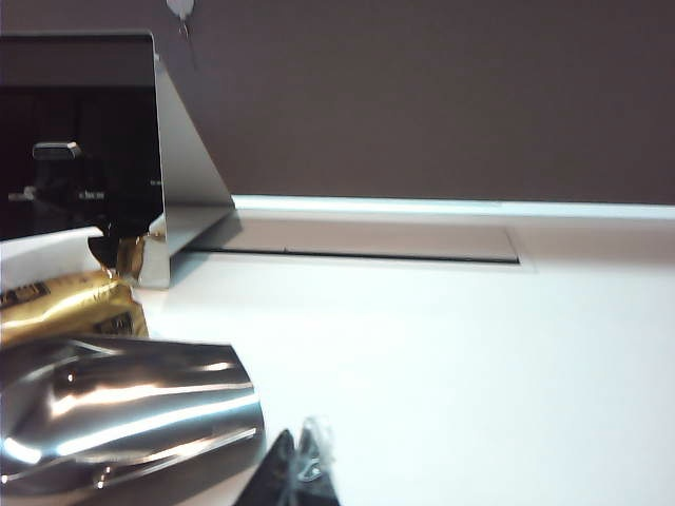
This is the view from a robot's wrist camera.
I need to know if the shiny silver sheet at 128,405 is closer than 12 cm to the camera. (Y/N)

N

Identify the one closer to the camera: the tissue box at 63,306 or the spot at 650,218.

tissue box at 63,306

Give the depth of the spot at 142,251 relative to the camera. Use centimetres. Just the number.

46.4

